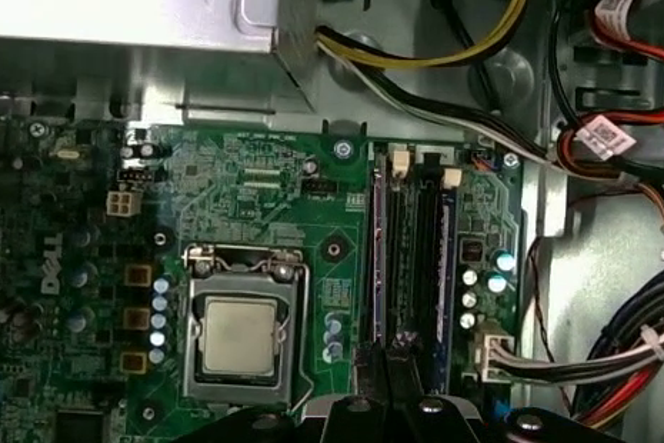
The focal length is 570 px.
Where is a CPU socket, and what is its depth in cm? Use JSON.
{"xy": [244, 322], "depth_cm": 23.9}
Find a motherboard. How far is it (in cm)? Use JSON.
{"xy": [172, 276], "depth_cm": 24.3}
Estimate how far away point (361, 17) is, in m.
0.260
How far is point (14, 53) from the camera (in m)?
0.126
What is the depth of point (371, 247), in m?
0.240
